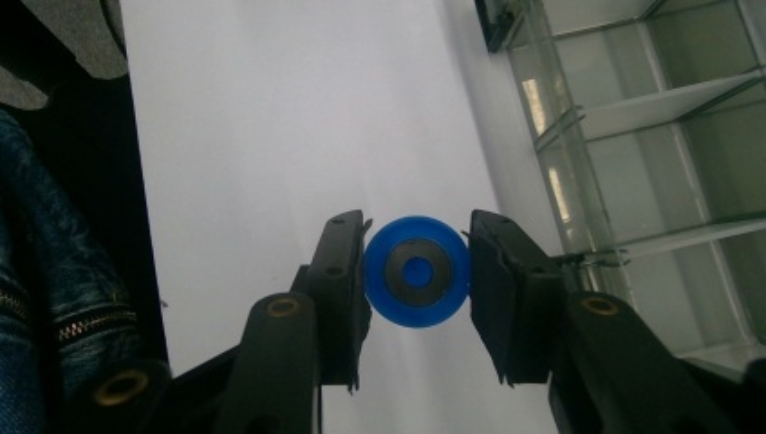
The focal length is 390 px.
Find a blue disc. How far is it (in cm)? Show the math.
Location: (416, 254)
Edges: (417, 217), (417, 326)
Size in the image = 326 - 217 = 109 px
Actual size ≈ 2.5 cm
Distance = focal length · actual size / size in the image = 390 · 2.5 / 109 = 8.9 cm
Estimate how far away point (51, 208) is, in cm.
22.2
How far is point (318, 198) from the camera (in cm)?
16.8
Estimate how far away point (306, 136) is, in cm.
17.2
